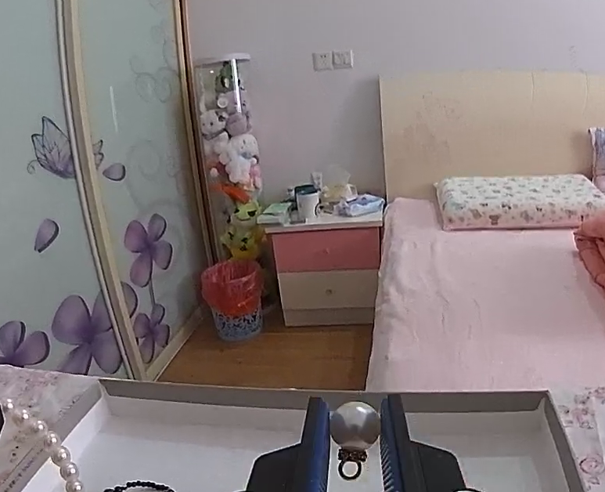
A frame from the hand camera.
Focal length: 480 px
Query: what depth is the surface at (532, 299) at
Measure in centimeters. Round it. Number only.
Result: 110
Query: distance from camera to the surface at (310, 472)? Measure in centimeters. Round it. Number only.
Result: 8
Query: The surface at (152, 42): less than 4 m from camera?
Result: Yes.
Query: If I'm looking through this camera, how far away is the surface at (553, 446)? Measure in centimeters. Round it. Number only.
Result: 24
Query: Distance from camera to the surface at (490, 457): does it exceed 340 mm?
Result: No.
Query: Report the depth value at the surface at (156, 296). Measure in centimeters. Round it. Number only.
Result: 188
